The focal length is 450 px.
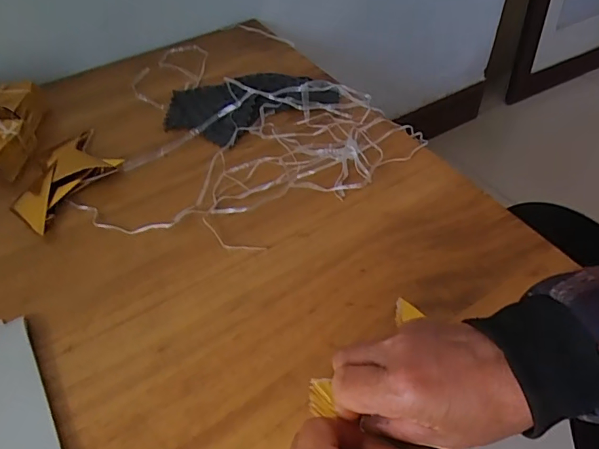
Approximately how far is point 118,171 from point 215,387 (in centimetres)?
27.3

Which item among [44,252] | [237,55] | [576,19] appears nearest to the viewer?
[44,252]

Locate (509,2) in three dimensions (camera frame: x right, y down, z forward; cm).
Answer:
(58.1, -61.5, 125.6)

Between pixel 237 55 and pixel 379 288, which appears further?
pixel 237 55

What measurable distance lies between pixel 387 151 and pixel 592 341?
12.09 inches

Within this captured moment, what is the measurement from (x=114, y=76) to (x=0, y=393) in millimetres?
446

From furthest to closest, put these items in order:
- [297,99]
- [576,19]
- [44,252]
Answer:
[576,19]
[297,99]
[44,252]

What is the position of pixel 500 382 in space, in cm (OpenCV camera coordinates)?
(10.3, 8.1, 23.3)

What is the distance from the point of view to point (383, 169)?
1.610ft

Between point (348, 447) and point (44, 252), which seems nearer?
point (348, 447)

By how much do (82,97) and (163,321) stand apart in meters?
0.373

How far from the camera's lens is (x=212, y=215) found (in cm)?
45.6

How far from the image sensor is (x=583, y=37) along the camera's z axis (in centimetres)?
133.4

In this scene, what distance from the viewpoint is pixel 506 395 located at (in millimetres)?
232

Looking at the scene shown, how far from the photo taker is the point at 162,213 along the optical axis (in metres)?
0.470

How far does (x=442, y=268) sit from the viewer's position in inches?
15.84

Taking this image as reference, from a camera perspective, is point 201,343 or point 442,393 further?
point 201,343

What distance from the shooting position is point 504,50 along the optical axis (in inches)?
55.76

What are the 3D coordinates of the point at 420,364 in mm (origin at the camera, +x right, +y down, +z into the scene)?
(64, 75, 242)

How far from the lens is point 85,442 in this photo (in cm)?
32.3

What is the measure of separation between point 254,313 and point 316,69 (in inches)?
14.75

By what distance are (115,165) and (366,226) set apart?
0.280m

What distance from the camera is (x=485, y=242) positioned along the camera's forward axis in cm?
41.9
